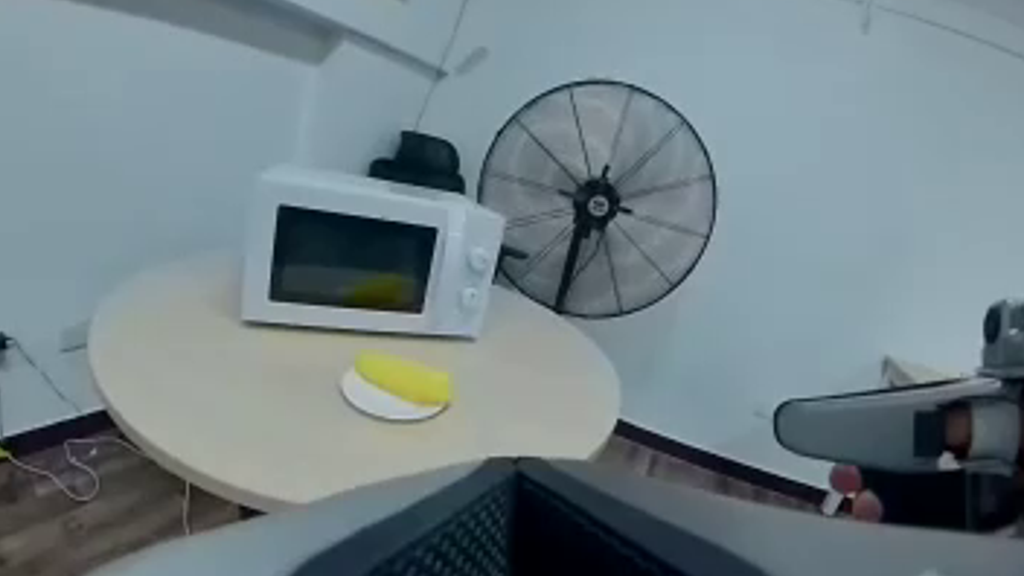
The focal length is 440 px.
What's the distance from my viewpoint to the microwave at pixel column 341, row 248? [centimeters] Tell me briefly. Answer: The microwave at pixel column 341, row 248 sits 70.9 cm from the camera.
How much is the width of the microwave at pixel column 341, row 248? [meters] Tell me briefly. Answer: The breadth of the microwave at pixel column 341, row 248 is about 0.261 m.
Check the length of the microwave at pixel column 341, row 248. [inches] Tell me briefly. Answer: The length of the microwave at pixel column 341, row 248 is about 16.5 in.
